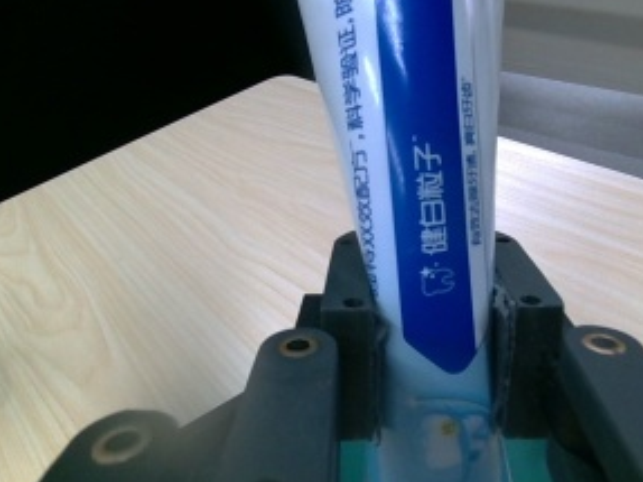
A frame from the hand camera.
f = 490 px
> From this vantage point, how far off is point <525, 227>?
I'd estimate 319 millimetres.
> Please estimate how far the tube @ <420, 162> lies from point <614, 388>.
41 millimetres or so.
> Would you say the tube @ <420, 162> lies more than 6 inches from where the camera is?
no
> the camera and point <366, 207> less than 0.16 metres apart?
yes
